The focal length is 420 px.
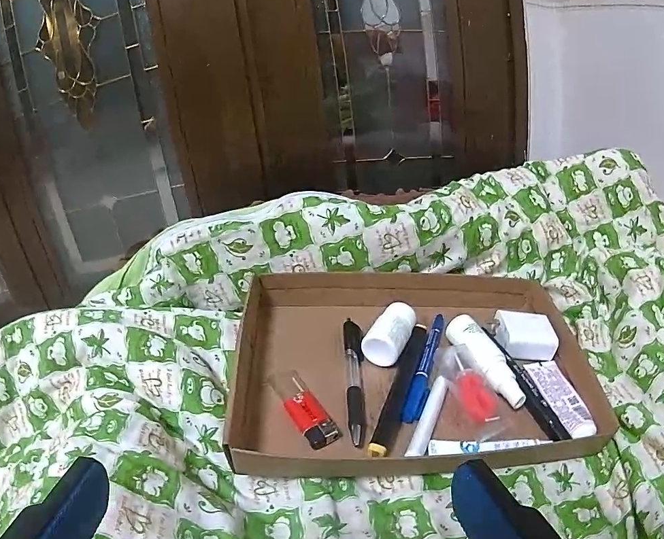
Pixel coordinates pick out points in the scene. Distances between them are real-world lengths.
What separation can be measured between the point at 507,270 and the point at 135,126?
1038 mm

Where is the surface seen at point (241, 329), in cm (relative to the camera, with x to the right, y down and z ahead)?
(-7.3, 4.9, 33.2)

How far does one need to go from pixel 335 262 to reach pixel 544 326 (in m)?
0.218

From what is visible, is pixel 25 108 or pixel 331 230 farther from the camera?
pixel 25 108

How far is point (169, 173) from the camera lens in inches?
44.19

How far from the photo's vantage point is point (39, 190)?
108.3cm

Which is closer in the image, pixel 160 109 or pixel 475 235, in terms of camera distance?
pixel 475 235

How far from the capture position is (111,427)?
248 millimetres

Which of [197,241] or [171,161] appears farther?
[171,161]

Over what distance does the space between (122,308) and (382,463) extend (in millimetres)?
283

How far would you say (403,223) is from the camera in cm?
40.3

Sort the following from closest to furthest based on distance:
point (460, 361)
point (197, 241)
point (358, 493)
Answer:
point (358, 493)
point (460, 361)
point (197, 241)

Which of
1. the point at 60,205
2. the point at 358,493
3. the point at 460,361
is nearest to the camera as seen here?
the point at 358,493

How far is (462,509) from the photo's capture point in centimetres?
9.5

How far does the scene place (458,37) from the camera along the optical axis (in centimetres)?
98.0

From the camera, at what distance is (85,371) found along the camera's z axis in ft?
1.008

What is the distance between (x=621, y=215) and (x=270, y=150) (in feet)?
2.940

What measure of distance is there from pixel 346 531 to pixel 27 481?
25.4 centimetres

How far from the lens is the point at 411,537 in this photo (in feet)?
0.768

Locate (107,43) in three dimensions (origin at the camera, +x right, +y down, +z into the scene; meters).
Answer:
(-0.582, -0.660, 0.915)

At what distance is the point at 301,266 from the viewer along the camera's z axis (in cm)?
41.8

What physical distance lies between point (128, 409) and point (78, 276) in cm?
120.4

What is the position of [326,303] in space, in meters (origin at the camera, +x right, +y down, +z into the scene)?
(-0.006, 0.035, 0.427)
